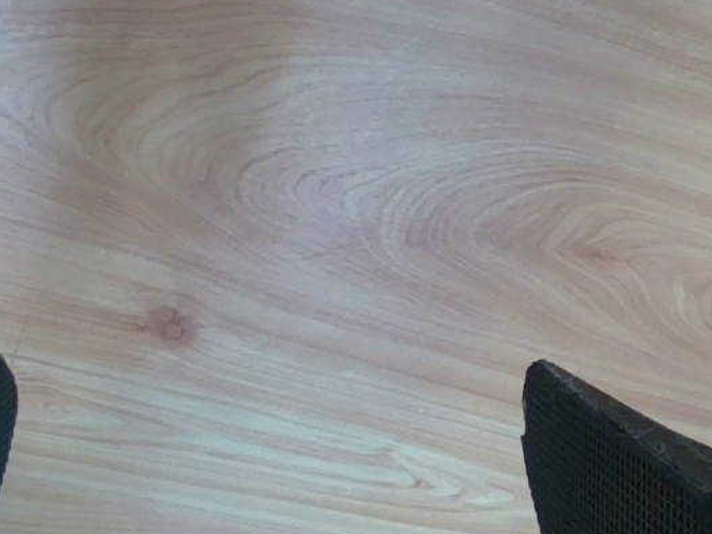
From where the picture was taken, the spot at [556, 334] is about 0.28 m away.
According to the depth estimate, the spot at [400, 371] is 0.28 m from the camera.
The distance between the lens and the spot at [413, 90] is 0.24 m.
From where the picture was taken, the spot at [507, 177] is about 0.26 m away.
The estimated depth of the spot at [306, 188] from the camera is 0.24 m.
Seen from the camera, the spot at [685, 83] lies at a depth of 0.26 m.
